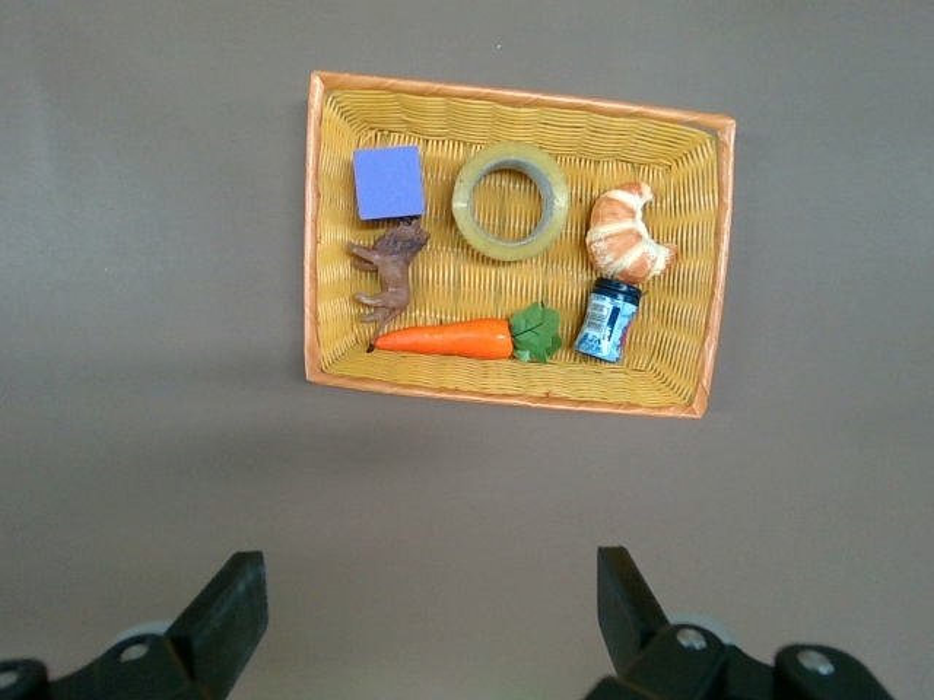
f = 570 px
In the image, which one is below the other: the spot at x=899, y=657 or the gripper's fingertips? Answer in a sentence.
The spot at x=899, y=657 appears below the gripper's fingertips in the image.
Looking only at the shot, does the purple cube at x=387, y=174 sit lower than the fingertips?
No.
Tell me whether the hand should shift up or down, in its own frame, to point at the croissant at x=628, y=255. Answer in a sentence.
For pointing at the croissant at x=628, y=255, the required vertical shift in the end effector's frame is up.
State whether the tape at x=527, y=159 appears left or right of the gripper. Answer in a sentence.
The lateral correction needed for the tape at x=527, y=159 is to the right.
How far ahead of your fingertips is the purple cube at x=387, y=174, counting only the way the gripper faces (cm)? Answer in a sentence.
The remaining forward travel before the fingers are even with the purple cube at x=387, y=174 is 36.8 centimeters.
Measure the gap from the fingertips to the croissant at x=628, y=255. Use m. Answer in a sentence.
The distance separating the croissant at x=628, y=255 from the fingertips is 0.443 meters.
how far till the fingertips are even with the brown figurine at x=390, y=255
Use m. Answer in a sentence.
To be level with the brown figurine at x=390, y=255, the gripper must still advance 0.405 meters.
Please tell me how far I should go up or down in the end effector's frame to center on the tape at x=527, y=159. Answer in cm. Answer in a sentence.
The up/down offset of the tape at x=527, y=159 from the tool axis, in gripper coordinates, is 19.6 centimeters up.
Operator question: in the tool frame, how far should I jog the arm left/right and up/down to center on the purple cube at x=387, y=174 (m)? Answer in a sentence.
The in-plane displacement from the gripper axis to the purple cube at x=387, y=174 amounts to 0.060 meters left and 0.179 meters up.
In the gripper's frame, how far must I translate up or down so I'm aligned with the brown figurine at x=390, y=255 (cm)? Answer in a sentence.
The up/down offset of the brown figurine at x=390, y=255 from the tool axis, in the gripper's own frame, is 10.8 centimeters up.
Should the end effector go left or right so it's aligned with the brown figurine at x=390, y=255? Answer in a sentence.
The side of the gripper that the brown figurine at x=390, y=255 is on is the left.
